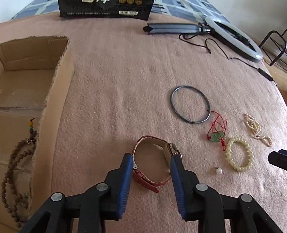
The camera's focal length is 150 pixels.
The camera depth at the spot at pixel (145,190) is 16 cm.
The z-distance from the camera to the spot at pixel (221,138) is 21 cm.
The actual distance between the red-strapped watch at (153,161) and the pink bed blanket at (112,87) is close to 12 cm.
Relative to the camera, the pink bed blanket at (112,87) sits at a depth of 22 cm.
Seen from the camera, the spot at pixel (73,1) lies at a depth of 25 cm.
Straight-line distance, the spot at pixel (33,151) to the spot at pixel (21,116): 6 cm.
